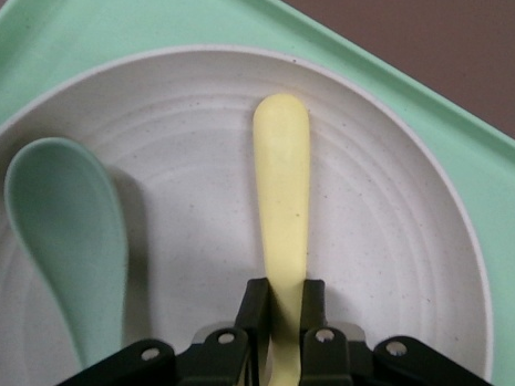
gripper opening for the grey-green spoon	3 cm
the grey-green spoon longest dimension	7 cm
